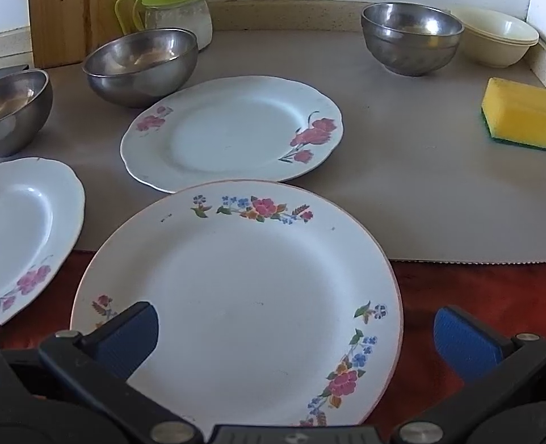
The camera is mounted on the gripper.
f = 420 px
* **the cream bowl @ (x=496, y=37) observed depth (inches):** 15.4
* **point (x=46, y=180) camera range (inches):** 11.6
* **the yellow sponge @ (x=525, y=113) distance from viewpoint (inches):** 11.8
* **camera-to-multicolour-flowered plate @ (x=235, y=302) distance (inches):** 8.6
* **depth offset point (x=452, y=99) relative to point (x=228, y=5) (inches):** -5.0
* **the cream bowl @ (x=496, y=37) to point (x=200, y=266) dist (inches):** 15.8
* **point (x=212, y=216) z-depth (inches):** 9.8
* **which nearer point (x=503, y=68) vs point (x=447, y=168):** point (x=447, y=168)
